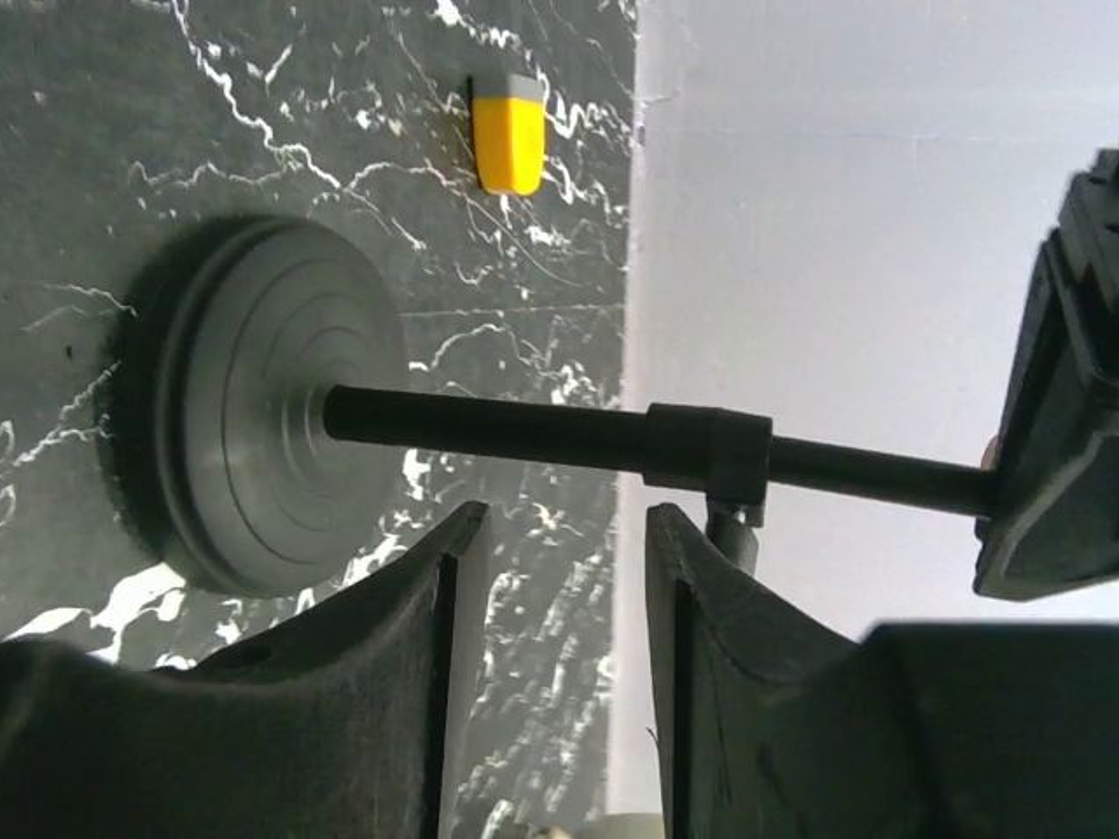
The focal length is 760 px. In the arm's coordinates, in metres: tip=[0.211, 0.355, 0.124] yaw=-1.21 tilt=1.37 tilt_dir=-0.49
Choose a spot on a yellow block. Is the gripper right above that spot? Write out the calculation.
Yellow block: at (507, 112)
Where the gripper would land: (132, 485)
Error right in the image ≈ 0.193 m
Error up in the image ≈ 0.124 m
Image right, in the arm's axes = (cos(yaw), sin(yaw)) = (cos(-1.21), sin(-1.21)) = (0.353, -0.936)
Image up, in the arm's axes = (-sin(yaw), cos(yaw)) = (0.936, 0.353)
Move = error right × image right + error up × image up = 0.193 × (0.353, -0.936) + 0.124 × (0.936, 0.353) = (0.184, -0.137) m
New position = tip + move = (0.211, 0.355) + (0.184, -0.137) = (0.395, 0.218) m
Distance to move = √(0.184² + (-0.137)²) = 0.229 m
Lined up (within 0.02 m)? 0.229 ≥ 0.02, so no
